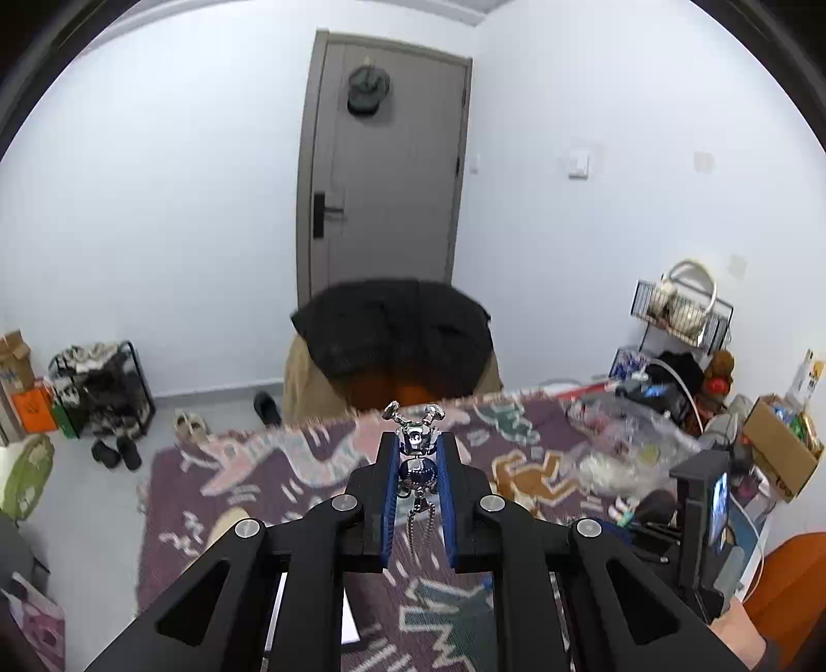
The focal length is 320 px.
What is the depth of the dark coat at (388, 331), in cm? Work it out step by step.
Physical span ≈ 48.9 cm
Edges: (291, 318), (492, 346)
Apparent span = √((492 - 291)² + (346 - 318)²) = 203 px
Distance from the camera = focal length × physical span / apparent span = 320 × 48.9 / 203 = 77.1 cm
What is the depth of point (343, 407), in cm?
68.7
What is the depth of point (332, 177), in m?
1.330
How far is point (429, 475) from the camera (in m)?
0.111
